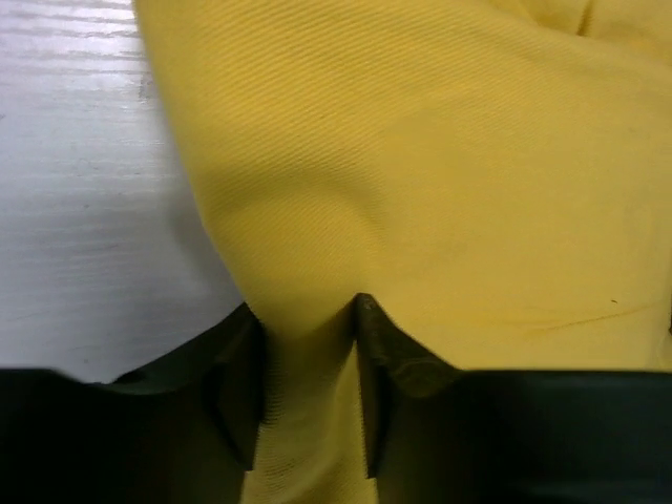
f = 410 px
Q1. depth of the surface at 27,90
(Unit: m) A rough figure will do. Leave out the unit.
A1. 0.11

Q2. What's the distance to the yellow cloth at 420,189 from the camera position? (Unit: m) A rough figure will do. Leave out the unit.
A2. 0.14

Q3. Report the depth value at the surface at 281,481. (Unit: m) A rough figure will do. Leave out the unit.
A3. 0.14

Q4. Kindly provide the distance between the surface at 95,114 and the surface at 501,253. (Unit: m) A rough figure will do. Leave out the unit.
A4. 0.15

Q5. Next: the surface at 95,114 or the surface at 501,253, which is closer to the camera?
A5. surface at 95,114

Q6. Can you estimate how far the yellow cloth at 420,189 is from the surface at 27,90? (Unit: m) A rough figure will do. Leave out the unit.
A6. 0.12

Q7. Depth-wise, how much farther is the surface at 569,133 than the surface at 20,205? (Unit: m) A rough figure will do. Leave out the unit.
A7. 0.04

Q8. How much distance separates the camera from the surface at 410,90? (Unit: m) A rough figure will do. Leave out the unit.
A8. 0.13

